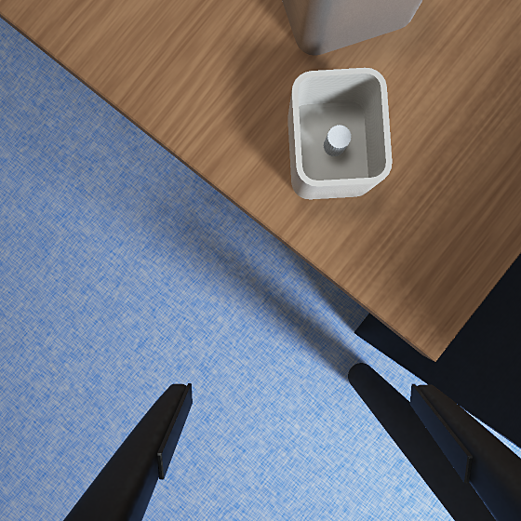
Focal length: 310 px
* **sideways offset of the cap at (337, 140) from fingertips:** right 5.5 centimeters
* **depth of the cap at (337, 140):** 30.5 centimeters
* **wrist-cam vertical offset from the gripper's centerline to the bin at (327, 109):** up 15.7 centimeters
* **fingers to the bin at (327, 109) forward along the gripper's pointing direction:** 25.9 centimeters
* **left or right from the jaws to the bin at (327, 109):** right
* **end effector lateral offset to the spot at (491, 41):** right 22.4 centimeters
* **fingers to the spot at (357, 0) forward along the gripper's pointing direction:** 22.0 centimeters
